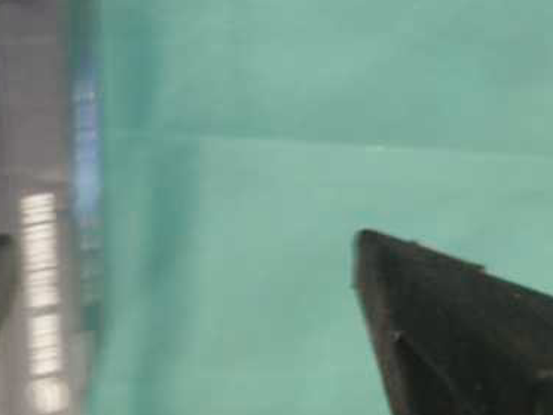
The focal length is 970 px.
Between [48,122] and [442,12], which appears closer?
[48,122]

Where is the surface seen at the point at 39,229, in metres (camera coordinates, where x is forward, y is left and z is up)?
(0.296, 0.074, -0.007)

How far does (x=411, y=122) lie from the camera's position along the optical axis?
1.269 ft

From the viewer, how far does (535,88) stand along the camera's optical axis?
15.21 inches

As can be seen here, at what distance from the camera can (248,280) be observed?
1.306 feet

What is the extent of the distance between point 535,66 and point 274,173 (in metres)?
0.109

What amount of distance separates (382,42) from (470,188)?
2.70 inches

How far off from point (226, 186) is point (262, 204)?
0.016m

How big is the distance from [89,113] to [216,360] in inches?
4.86

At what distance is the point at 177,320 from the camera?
0.400 metres

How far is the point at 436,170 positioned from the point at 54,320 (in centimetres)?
16.8

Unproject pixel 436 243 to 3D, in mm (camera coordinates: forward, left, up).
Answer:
(399, -65, -15)

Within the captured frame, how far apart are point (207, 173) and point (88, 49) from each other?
7.2cm

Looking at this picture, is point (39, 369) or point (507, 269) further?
point (507, 269)

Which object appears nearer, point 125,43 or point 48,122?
point 48,122

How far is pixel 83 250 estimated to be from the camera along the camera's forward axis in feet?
1.079

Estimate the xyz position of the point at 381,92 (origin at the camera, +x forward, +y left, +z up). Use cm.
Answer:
(38.3, -4.1, 4.5)

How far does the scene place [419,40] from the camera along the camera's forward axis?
380 millimetres

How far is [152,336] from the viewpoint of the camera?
40.2cm

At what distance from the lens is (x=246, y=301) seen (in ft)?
1.313

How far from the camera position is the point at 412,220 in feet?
1.299
